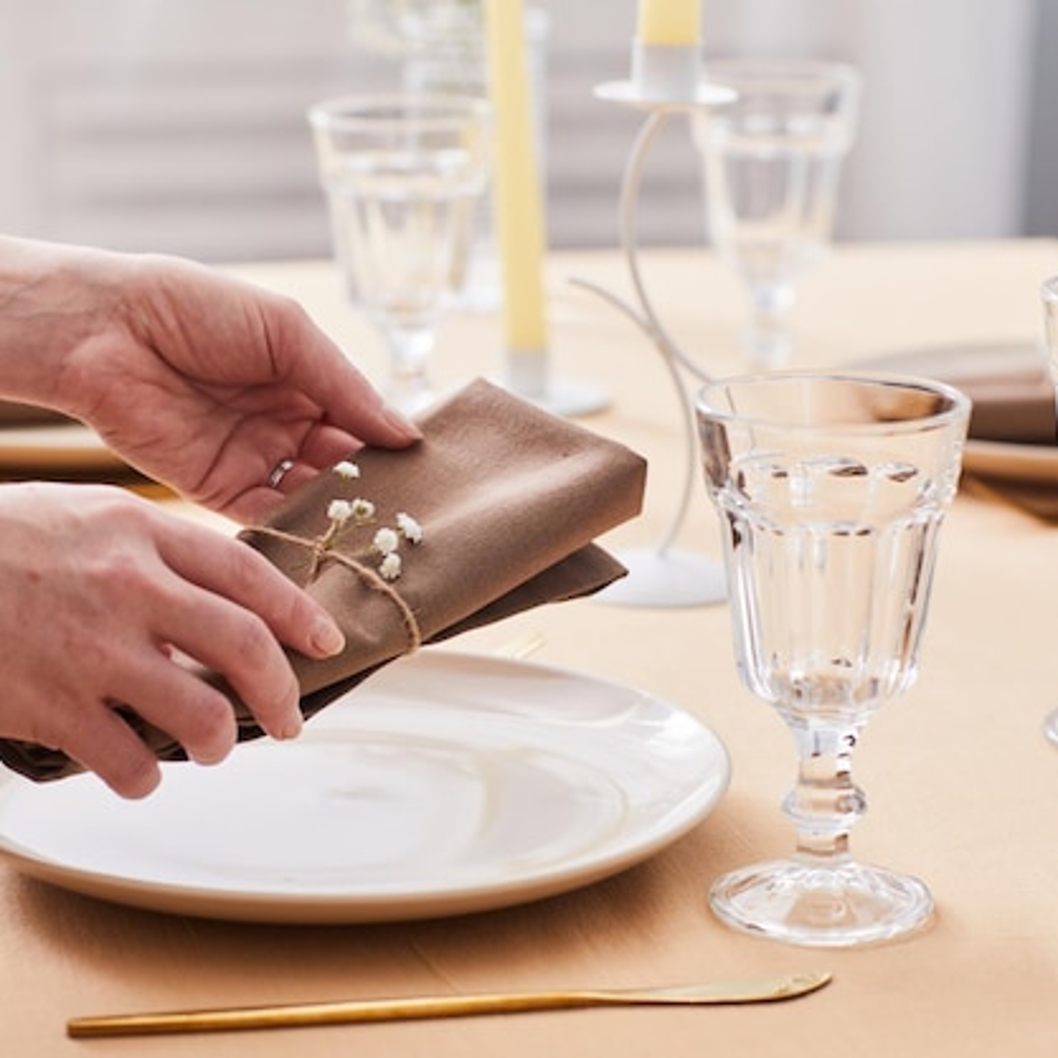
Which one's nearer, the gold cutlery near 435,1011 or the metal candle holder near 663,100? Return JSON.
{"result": "gold cutlery"}
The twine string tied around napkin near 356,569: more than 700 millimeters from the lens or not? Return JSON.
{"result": true}
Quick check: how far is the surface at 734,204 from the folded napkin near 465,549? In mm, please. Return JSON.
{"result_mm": 679}
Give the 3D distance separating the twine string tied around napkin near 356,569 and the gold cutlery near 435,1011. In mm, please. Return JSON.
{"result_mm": 185}
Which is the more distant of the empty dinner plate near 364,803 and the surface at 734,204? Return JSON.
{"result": "surface at 734,204"}
